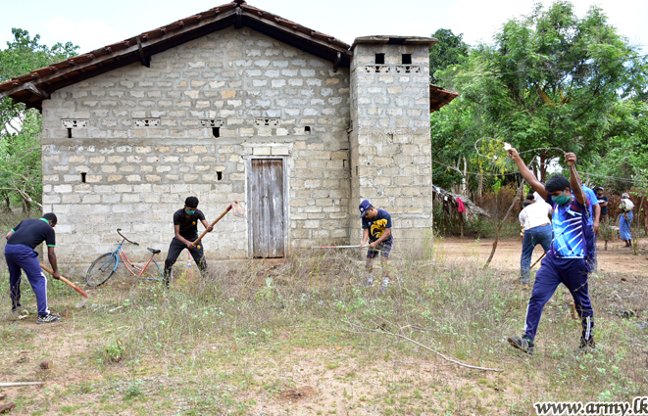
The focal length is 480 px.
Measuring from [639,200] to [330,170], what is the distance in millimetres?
13332

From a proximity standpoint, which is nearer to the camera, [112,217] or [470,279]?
[470,279]

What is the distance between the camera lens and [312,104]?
978 centimetres

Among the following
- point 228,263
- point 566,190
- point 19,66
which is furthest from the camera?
point 19,66

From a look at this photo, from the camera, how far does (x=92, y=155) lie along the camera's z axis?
30.7 feet

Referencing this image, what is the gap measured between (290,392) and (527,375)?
2.03 m

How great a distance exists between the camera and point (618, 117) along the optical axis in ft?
48.2

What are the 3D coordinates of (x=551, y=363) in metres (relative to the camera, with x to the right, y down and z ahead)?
(2.03, 1.39, 4.37)

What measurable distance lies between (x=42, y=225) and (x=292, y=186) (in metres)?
4.55

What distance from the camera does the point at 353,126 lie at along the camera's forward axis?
9.50m

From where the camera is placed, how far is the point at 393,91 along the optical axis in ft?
30.4

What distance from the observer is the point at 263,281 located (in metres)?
7.89

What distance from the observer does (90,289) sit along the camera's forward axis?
28.8ft

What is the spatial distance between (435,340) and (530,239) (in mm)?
3703

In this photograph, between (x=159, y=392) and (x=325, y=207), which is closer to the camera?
(x=159, y=392)

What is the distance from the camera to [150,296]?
7.17 metres

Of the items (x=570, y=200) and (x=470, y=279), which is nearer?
(x=570, y=200)

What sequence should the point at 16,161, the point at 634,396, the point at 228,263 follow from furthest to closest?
the point at 16,161 → the point at 228,263 → the point at 634,396

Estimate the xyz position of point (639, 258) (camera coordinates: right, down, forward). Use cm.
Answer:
(731, 118, 1133)

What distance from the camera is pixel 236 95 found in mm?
9629

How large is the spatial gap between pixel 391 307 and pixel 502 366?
1.74 meters

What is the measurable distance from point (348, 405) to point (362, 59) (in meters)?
6.95

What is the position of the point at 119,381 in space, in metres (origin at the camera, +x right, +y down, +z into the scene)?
(-1.80, 1.52, 4.24)
